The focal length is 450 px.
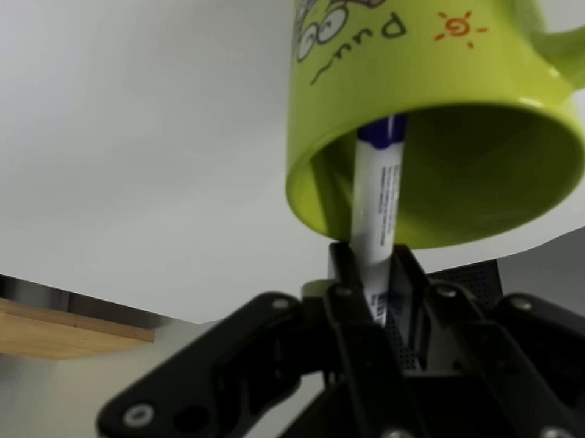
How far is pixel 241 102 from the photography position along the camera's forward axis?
242mm

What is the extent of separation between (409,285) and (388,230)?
0.80 inches

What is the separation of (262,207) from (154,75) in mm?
145

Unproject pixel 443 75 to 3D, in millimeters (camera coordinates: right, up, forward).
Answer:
(35, 33, 104)

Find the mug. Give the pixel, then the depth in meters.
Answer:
[422,73], 0.105 meters

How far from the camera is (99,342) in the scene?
44.76 inches

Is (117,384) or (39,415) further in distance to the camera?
(39,415)

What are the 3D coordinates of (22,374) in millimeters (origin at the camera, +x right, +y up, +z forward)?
(-906, -522, 1495)

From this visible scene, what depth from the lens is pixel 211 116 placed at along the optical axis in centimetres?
25.3

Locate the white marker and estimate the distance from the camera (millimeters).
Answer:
(378,194), 143 millimeters

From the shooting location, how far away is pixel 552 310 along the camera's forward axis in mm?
117

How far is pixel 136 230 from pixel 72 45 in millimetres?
205

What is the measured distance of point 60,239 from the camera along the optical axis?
0.412 metres

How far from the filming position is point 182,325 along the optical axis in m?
1.121

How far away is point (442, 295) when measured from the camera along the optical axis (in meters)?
0.126

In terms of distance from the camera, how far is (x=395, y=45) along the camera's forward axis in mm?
110

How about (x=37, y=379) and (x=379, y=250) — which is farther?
(x=37, y=379)

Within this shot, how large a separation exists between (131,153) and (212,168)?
52 mm

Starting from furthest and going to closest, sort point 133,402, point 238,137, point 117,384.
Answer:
point 117,384, point 238,137, point 133,402
